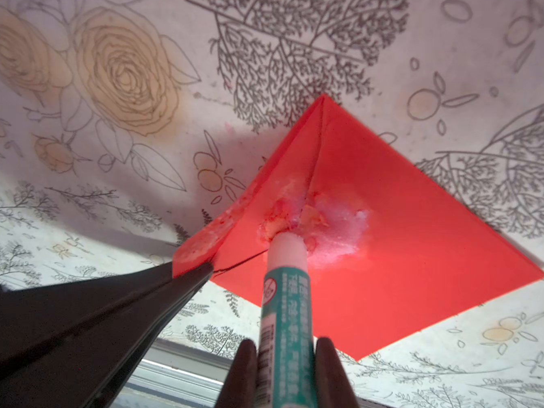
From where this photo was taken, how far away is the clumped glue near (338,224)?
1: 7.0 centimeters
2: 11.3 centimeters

2

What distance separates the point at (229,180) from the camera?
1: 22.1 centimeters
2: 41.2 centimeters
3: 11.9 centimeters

3

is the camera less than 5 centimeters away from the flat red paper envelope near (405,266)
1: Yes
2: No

2

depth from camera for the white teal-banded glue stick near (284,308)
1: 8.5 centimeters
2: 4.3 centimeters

1

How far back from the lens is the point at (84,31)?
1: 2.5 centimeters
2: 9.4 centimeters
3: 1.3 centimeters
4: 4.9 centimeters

2

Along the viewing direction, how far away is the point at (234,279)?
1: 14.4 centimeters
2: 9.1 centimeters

1

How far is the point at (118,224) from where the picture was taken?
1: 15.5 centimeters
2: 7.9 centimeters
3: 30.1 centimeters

1

